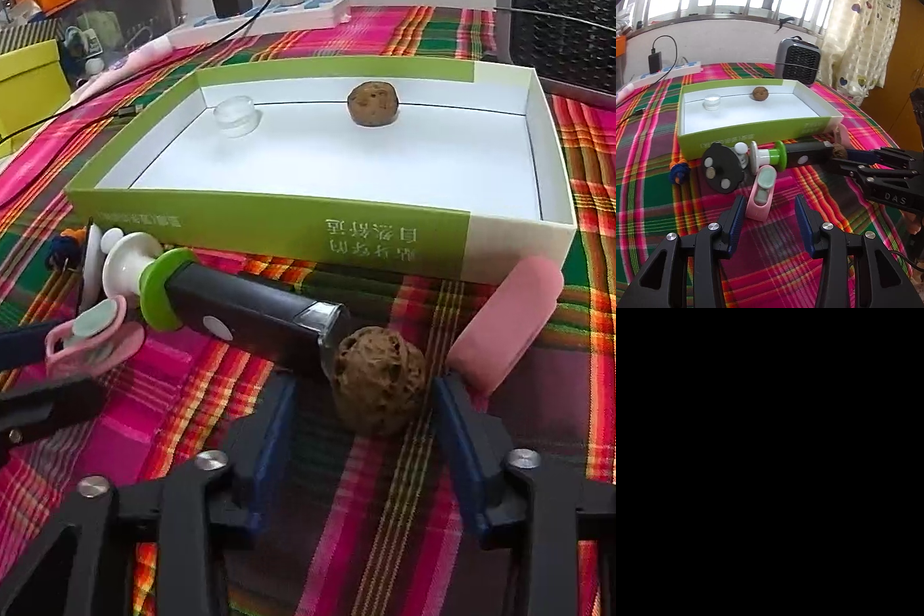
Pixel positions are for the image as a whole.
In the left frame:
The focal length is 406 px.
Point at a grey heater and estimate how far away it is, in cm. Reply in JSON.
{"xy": [583, 15], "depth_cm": 19.1}
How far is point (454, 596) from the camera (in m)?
0.085
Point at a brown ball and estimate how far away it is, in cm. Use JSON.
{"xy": [379, 389], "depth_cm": 10.7}
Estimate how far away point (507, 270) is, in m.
0.139
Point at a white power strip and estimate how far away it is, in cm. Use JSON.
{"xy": [267, 18], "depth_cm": 40.2}
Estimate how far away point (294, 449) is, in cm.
11.9
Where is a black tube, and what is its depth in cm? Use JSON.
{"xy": [260, 317], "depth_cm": 12.4}
